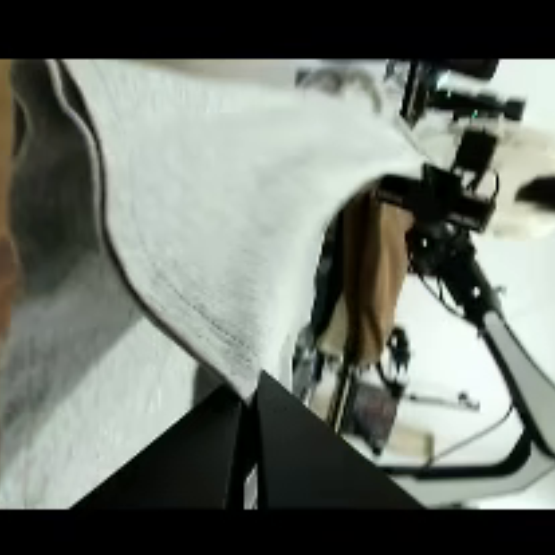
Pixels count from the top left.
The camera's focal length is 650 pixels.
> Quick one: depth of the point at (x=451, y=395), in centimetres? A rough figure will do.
330 cm
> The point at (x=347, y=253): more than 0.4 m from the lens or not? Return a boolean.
true
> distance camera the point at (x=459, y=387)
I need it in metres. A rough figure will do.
3.27 m
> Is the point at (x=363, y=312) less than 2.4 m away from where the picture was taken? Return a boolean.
true
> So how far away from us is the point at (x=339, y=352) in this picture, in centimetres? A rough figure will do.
104 cm
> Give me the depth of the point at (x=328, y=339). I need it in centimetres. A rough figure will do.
104 cm
